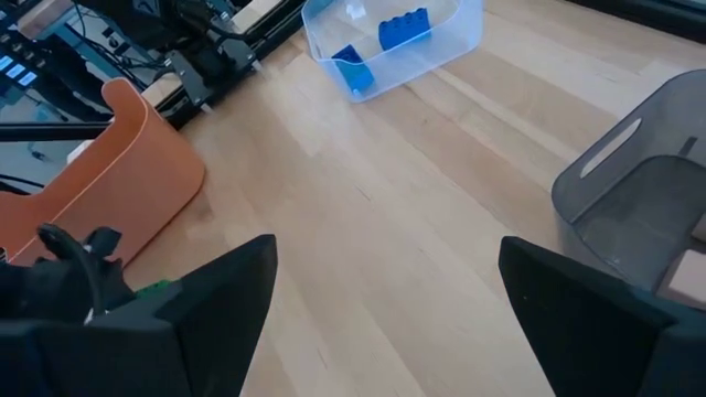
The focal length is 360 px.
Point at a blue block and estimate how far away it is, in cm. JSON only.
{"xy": [408, 27], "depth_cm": 43.9}
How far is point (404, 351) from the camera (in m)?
0.290
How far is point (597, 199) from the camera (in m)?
0.283
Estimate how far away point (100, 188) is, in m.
0.376
